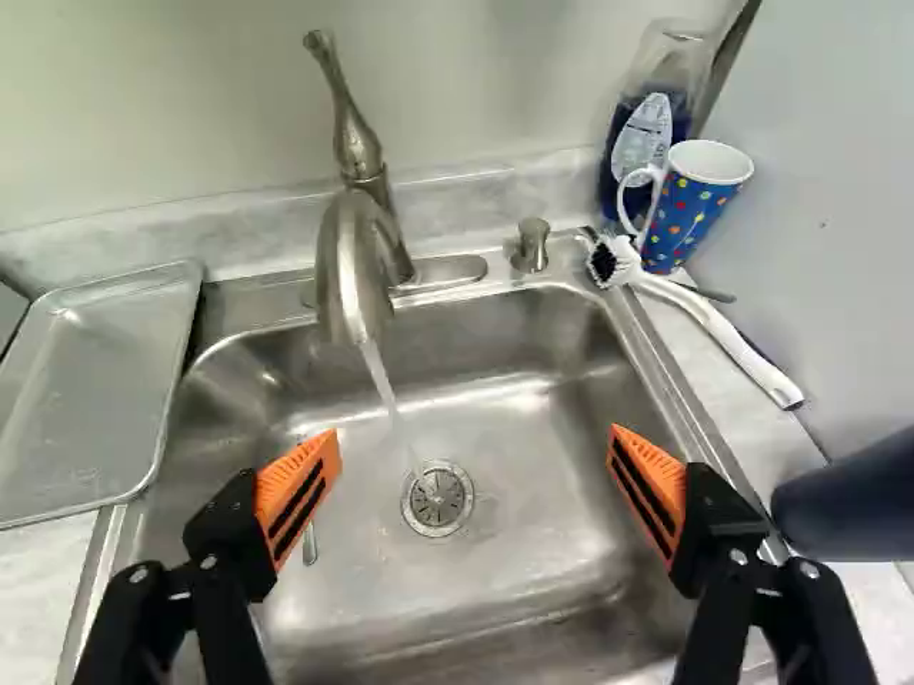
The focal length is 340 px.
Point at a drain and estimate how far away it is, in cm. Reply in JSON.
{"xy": [437, 501], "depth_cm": 52.8}
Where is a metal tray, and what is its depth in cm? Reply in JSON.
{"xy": [99, 386], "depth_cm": 39.0}
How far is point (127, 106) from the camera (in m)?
0.338
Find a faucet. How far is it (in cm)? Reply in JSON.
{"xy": [349, 273], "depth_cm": 21.6}
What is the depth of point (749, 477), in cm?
32.7
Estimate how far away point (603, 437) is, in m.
0.497
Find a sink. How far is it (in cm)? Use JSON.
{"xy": [536, 493], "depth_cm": 52.2}
